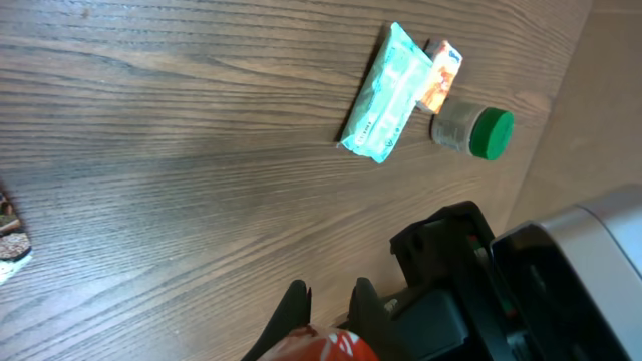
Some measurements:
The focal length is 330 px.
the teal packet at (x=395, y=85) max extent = 126 mm
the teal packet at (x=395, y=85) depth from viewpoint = 335 mm
